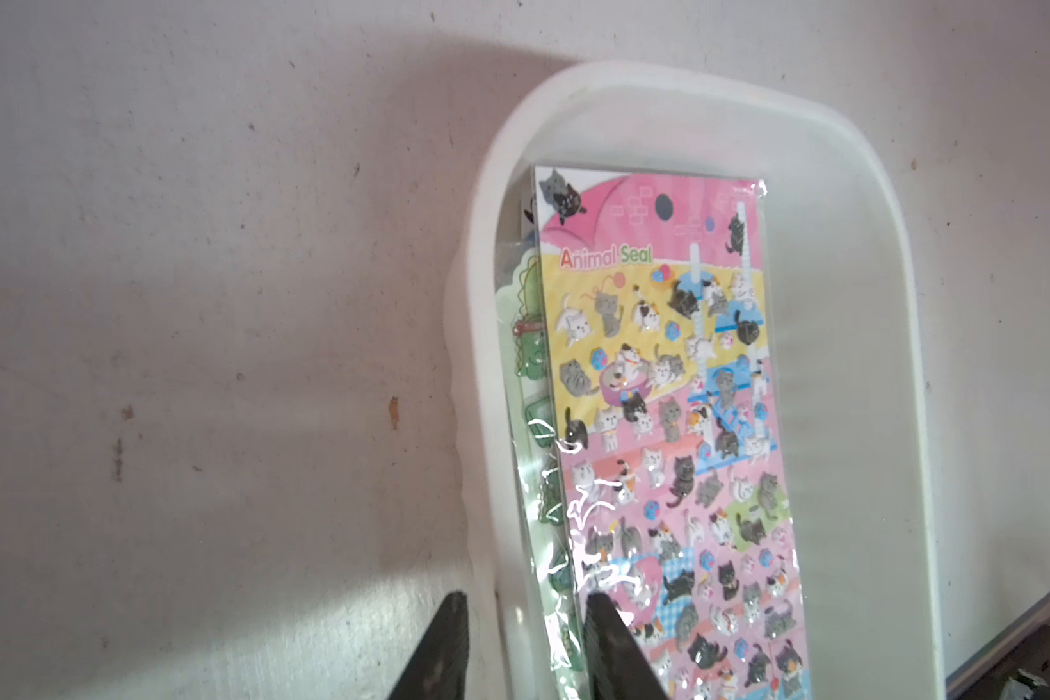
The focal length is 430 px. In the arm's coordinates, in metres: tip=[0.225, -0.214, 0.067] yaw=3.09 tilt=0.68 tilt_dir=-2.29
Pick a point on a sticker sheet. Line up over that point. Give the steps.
Sticker sheet: pixel (677, 508)
Where the gripper would land: (523, 621)
Gap right in the picture ~ 0.072 m
Gap up in the picture ~ 0.011 m
Picture right, in the arm's axes = (cos(yaw), sin(yaw)) = (cos(3.09), sin(3.09)) = (-0.999, 0.052)
Picture up, in the arm's axes = (-sin(yaw), cos(yaw)) = (-0.052, -0.999)
Move = gap right * picture right + gap up * picture up = 0.072 * (-0.999, 0.052) + 0.011 * (-0.052, -0.999) = (-0.072, -0.007) m
Goal = tip + move = (0.225, -0.214) + (-0.072, -0.007) = (0.153, -0.221) m
Length of the move = sqrt((-0.072)**2 + (-0.007)**2) = 0.072 m
Lined up before the move (within 0.02 m)? 0.072 >= 0.02, so no
